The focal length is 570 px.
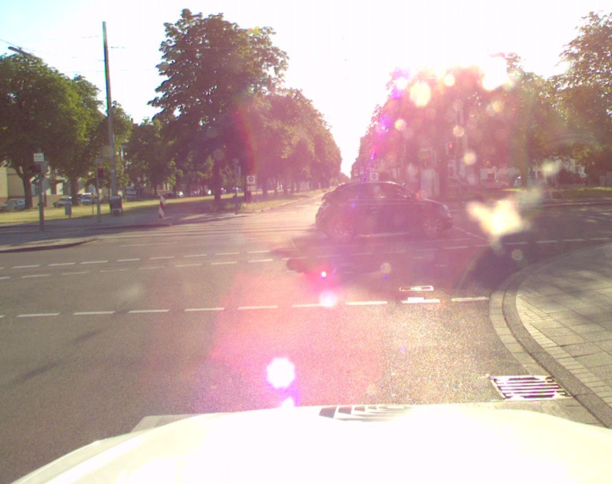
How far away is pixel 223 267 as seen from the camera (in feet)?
36.7

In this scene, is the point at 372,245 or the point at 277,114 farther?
the point at 277,114

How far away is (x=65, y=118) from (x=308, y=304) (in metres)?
58.2

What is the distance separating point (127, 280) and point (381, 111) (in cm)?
4627

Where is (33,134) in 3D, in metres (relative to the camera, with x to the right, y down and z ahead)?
(-28.61, -11.49, 62.93)

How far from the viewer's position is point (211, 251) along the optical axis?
14.0 meters

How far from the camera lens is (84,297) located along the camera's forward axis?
8906 millimetres

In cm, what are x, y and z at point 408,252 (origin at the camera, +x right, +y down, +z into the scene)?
(216, 22, 1181)

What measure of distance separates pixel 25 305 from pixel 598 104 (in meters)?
31.9

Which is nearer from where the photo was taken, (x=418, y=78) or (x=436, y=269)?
(x=436, y=269)

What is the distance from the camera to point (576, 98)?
33.8m

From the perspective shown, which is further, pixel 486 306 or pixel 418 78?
pixel 418 78

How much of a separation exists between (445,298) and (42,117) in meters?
59.2

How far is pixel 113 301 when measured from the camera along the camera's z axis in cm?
844

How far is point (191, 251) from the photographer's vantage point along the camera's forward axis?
13.9 metres

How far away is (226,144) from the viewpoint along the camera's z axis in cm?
4157

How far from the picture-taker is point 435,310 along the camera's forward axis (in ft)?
22.2

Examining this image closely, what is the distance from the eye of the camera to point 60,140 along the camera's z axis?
59.9 metres

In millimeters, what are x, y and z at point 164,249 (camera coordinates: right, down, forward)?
(-3460, 141, 14688)

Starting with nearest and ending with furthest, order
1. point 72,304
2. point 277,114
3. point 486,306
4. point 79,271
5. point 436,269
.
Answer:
1. point 486,306
2. point 72,304
3. point 436,269
4. point 79,271
5. point 277,114

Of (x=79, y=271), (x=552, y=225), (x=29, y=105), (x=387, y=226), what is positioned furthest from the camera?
(x=29, y=105)

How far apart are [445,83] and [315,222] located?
73.2ft

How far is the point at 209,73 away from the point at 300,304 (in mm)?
32376
